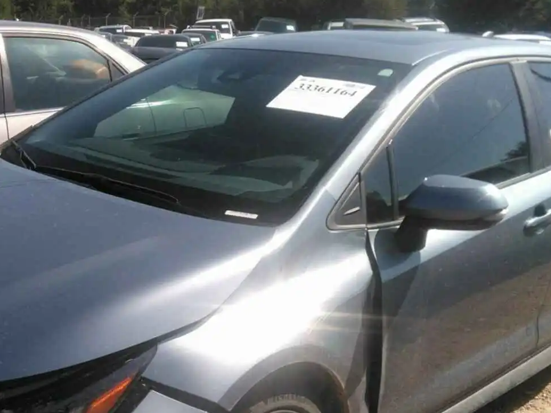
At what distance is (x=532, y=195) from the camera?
358cm

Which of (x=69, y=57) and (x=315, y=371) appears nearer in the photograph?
(x=315, y=371)

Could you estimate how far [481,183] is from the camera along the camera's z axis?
2931 millimetres

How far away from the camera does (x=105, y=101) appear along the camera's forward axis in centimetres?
374

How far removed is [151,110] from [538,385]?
2396 mm

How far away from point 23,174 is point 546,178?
2.07 metres

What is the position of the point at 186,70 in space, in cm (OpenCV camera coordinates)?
(-38, -57, 379)

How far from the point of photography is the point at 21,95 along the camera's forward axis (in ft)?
17.0

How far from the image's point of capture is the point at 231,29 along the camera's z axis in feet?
119

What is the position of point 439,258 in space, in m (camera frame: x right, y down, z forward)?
(0.55, 0.18, 3.07)

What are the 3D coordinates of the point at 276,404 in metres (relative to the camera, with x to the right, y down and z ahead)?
(0.00, 0.55, 2.44)

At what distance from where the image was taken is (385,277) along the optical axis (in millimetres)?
2846

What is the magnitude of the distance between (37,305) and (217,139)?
1.21 meters

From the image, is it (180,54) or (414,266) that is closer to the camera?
(414,266)

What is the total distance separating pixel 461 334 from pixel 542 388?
1.46 metres

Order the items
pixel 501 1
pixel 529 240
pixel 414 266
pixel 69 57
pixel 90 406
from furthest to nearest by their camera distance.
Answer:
pixel 501 1 → pixel 69 57 → pixel 529 240 → pixel 414 266 → pixel 90 406

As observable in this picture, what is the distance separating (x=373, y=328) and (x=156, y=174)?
89 centimetres

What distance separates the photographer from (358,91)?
319 centimetres

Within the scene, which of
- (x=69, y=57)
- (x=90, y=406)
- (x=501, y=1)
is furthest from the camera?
(x=501, y=1)

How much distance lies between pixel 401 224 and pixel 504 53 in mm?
1196

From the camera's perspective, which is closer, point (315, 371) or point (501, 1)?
point (315, 371)

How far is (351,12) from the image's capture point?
59147mm

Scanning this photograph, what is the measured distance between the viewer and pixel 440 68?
3.37m
